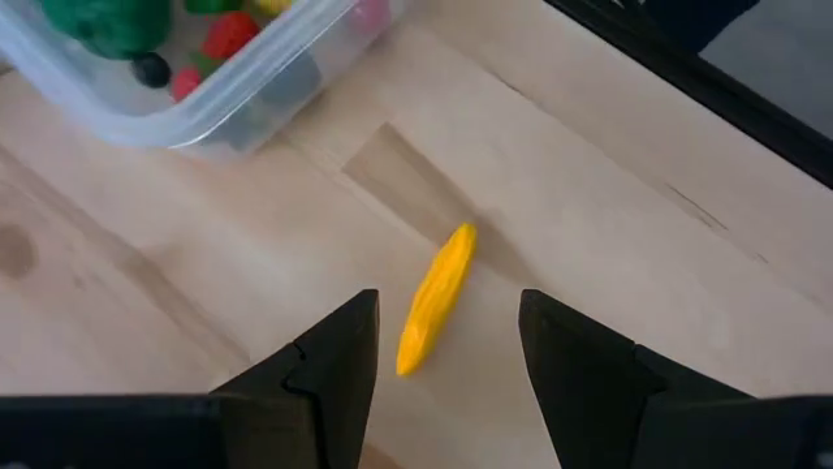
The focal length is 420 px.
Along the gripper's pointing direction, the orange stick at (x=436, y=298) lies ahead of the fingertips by 54 millimeters.
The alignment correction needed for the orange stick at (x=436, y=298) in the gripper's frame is 3 millimeters to the left and 25 millimeters down.
